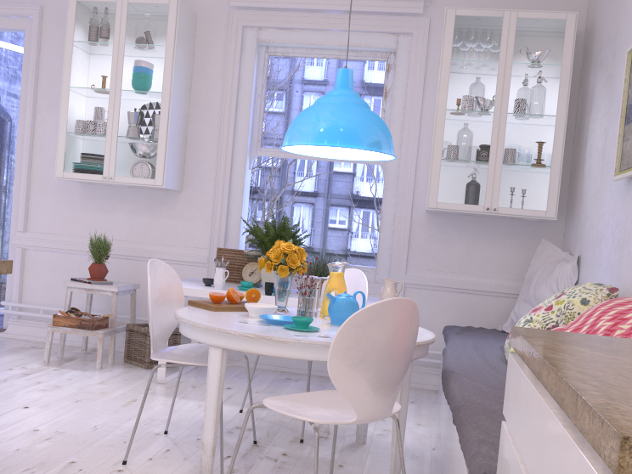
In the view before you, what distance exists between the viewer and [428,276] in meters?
5.32

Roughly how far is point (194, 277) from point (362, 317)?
3.44 metres

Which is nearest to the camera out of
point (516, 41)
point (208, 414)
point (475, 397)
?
point (475, 397)

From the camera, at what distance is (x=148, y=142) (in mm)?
5222

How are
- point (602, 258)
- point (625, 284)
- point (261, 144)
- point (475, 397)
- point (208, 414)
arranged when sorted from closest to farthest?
point (475, 397) < point (208, 414) < point (625, 284) < point (602, 258) < point (261, 144)

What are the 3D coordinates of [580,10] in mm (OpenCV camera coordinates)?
(1786, -1527, 5196)

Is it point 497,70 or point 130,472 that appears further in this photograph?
point 497,70

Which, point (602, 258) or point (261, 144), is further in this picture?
point (261, 144)

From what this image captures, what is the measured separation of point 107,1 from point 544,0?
3.01 m

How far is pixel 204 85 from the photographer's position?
5.58 m

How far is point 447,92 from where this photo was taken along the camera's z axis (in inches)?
194

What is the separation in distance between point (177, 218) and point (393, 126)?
173 cm

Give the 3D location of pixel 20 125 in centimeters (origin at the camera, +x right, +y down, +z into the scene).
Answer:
(-230, -87, 584)

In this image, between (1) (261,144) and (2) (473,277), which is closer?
(2) (473,277)

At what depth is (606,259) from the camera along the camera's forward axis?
393cm

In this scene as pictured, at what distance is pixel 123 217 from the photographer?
18.6ft

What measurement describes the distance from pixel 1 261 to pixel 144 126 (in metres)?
2.97

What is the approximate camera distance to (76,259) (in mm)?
5717

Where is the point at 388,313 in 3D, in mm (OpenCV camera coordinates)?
(226, 237, 2348)

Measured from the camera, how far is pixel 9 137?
6.74 metres

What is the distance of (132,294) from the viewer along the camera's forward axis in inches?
213

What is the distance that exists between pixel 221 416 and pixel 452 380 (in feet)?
3.09

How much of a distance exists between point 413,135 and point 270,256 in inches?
86.5
